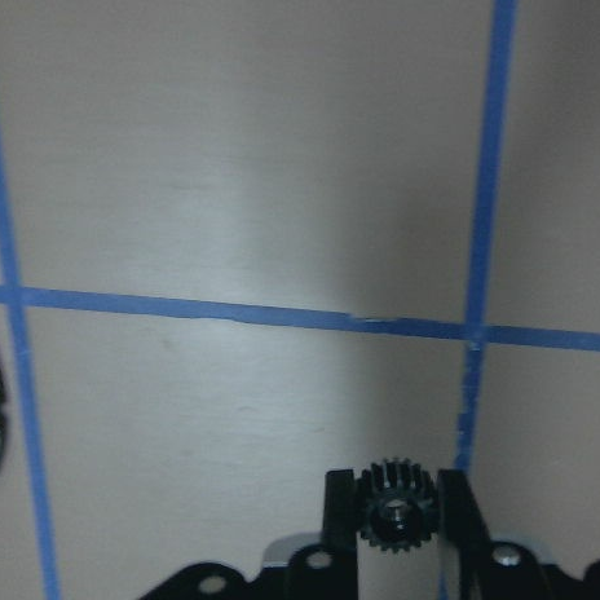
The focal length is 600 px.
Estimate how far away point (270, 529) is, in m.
0.350
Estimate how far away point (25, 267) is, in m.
0.308
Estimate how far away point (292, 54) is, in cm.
27.3
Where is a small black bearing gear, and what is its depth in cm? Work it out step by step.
Location: (395, 490)
Edges: (396, 459), (396, 551)
Apparent size = 551 − 459 = 92 px
Real size ≈ 2.2 cm
Depth = focal length × real size / apparent size = 600 × 2.2 / 92 = 14.3 cm
